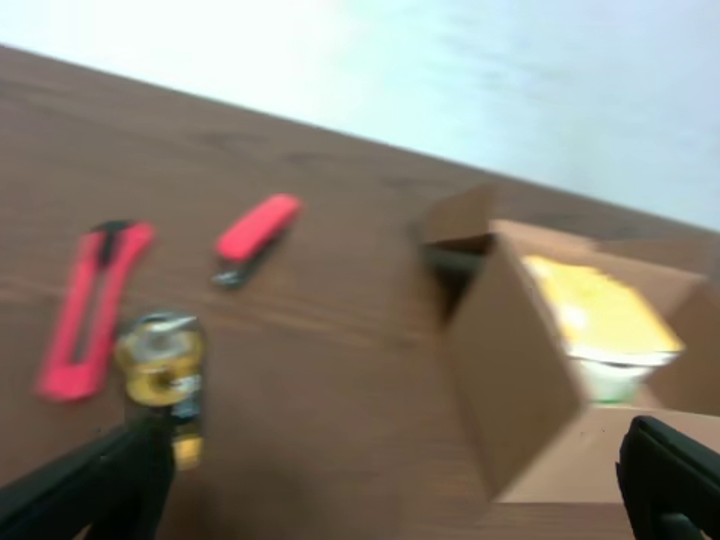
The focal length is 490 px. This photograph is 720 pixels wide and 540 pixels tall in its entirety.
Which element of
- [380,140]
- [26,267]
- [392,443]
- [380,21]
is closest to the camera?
[392,443]

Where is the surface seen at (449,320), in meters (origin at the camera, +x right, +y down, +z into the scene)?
(0.073, 0.041, 0.392)

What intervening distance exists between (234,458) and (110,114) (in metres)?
0.37

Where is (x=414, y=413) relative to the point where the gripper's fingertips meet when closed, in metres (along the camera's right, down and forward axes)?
(0.030, 0.058, 0.216)

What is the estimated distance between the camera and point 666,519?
0.08 meters

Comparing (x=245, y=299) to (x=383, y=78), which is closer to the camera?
(x=245, y=299)

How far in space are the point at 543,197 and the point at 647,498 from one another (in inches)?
24.69

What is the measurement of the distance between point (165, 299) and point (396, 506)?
0.19 metres

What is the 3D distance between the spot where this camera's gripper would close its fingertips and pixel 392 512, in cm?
18.7

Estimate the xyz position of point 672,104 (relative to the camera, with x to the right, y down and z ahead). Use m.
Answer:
(0.419, -0.222, 0.622)

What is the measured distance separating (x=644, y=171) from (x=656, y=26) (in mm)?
208

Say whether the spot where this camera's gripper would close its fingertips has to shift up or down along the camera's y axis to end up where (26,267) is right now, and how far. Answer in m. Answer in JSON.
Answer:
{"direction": "up", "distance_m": 0.035}

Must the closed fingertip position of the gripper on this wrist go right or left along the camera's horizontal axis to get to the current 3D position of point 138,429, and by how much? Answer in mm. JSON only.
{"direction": "left", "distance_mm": 44}

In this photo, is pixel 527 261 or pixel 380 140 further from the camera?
pixel 380 140

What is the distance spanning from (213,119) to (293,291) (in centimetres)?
26.9

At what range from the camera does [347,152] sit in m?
0.57

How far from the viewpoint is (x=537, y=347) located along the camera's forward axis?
0.849ft

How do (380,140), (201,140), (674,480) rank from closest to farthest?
1. (674,480)
2. (201,140)
3. (380,140)

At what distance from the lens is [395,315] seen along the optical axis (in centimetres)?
37.8

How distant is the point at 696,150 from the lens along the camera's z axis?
2.203 feet

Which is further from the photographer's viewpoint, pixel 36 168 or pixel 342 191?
pixel 342 191

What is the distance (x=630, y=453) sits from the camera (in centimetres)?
8.8

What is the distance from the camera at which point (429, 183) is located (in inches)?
22.76

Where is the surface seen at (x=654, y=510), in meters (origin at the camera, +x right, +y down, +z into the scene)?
(0.051, 0.042, 0.080)

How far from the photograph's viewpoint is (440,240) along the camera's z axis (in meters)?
0.39

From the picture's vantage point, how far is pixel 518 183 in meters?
0.67

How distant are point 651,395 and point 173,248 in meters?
0.40
